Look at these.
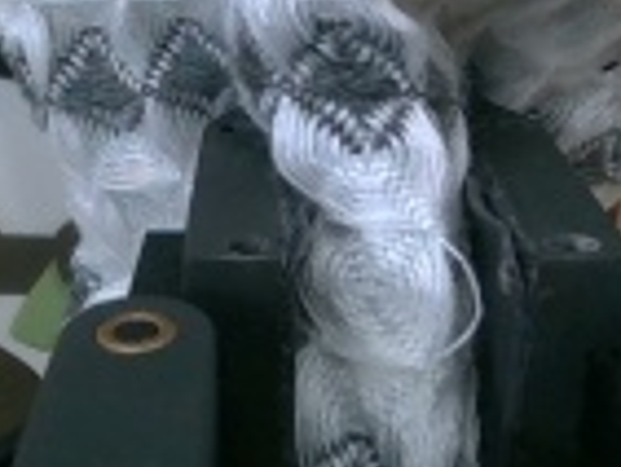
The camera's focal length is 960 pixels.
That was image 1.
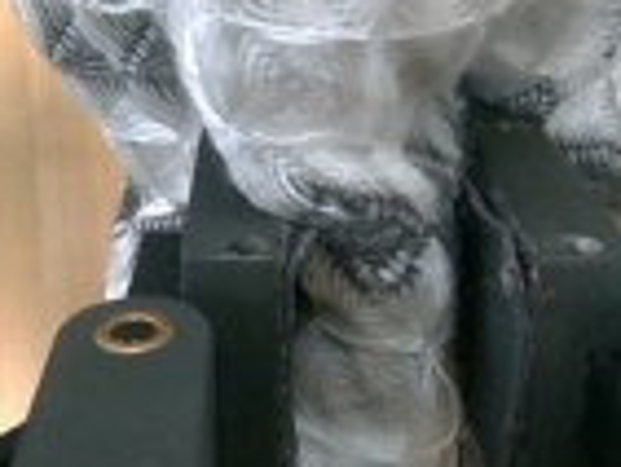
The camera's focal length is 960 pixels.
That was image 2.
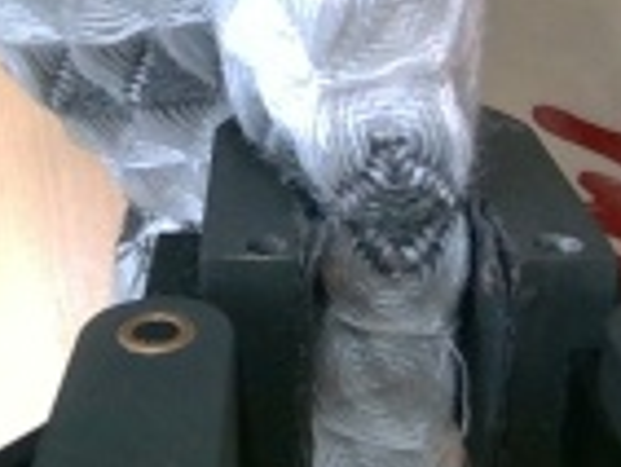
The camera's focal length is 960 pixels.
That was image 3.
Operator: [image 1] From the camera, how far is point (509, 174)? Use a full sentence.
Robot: Point (509, 174) is at a depth of 8.4 centimeters.
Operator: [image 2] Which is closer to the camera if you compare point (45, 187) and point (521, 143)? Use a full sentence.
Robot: Of point (45, 187) and point (521, 143), nearest the camera position is point (521, 143).
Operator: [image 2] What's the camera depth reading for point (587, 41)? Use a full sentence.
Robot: From where the picture was taken, point (587, 41) is about 8.9 centimeters away.
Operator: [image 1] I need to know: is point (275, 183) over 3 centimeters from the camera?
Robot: Yes.
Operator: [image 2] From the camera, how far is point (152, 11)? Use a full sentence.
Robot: The camera sees point (152, 11) at a depth of 8.5 centimeters.
